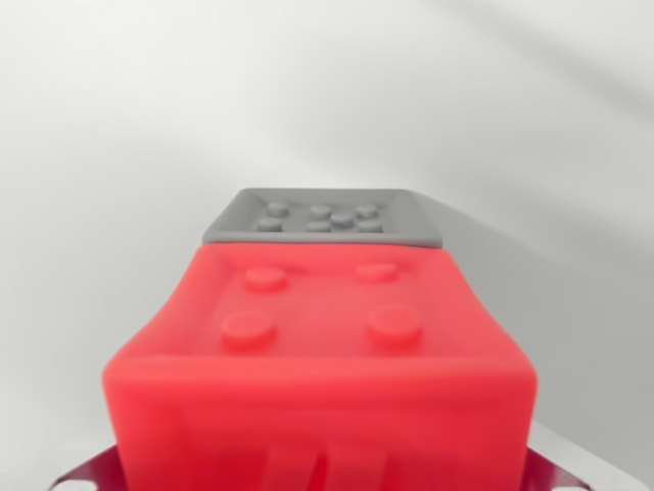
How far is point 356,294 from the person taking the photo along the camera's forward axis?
8.9 centimetres

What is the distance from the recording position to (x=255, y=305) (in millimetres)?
84

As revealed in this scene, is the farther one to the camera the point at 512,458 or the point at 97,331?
the point at 97,331

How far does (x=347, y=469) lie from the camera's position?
71 mm

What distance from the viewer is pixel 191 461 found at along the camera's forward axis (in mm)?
71

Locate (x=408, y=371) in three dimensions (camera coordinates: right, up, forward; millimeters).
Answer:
(9, -16, 66)

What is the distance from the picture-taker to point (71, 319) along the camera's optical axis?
0.175 metres

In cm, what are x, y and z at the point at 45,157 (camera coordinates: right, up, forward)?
(-8.8, 2.8, 15.9)

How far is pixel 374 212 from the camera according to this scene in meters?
0.141

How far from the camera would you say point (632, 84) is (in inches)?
6.08

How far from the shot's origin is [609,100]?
156 millimetres

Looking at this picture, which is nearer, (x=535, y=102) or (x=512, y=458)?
(x=512, y=458)

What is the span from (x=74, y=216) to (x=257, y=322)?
118mm

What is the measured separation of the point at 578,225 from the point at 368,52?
0.282 ft

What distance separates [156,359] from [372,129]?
0.358ft

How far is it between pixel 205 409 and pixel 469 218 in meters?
0.119

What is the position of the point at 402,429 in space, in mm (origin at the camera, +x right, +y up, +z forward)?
(9, -24, 69)

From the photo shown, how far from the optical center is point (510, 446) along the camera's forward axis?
72mm

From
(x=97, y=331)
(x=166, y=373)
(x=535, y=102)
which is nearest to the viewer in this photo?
(x=166, y=373)

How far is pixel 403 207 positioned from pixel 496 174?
0.037 metres

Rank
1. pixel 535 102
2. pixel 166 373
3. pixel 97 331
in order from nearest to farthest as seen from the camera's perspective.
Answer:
pixel 166 373 < pixel 535 102 < pixel 97 331

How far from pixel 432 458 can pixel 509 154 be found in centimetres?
11.3

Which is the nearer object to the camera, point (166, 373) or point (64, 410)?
point (166, 373)
